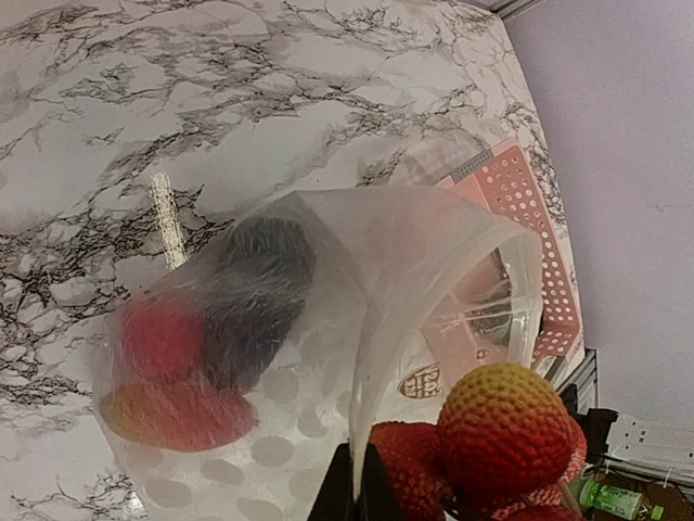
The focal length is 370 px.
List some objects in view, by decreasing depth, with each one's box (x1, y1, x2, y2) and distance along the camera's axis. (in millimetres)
1. pink perforated plastic basket: [437, 141, 582, 363]; 431 mm
2. red fruit: [438, 364, 571, 509]; 78 mm

